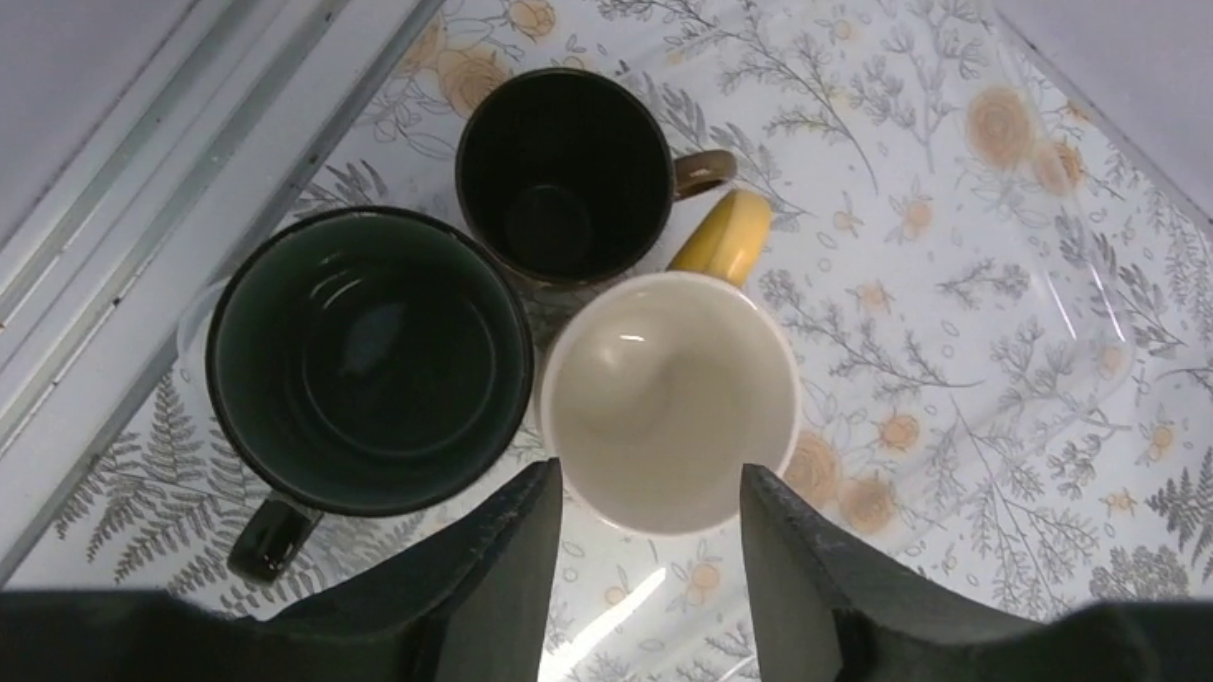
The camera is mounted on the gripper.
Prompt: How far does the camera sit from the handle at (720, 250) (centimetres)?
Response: Maybe 22 cm.

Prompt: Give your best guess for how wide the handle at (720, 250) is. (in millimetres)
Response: roughly 21 mm

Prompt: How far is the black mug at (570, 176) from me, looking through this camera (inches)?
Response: It's roughly 11 in from the lens.

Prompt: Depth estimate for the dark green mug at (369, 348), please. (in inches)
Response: I'd say 11 in.

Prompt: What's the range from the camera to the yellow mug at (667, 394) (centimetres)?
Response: Its depth is about 31 cm.

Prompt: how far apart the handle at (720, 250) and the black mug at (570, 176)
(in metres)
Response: My estimate is 0.09 m.

